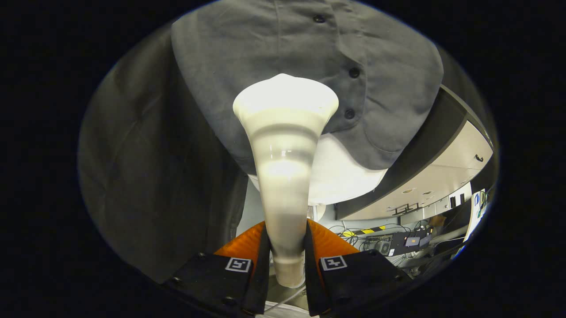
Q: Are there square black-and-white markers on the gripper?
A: Yes, one on each side.
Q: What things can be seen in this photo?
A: A pale flared object between black and orange gripper fingers, a dark grey buttoned garment with white below it, dark fabric, and cables and equipment in the background.
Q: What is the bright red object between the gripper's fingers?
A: The object between the fingers is white or cream, not red.
Q: Give the depth of the spot at pixel (x=333, y=200) relative to the camera. Report lengths in cm. Number only.
A: 41.1
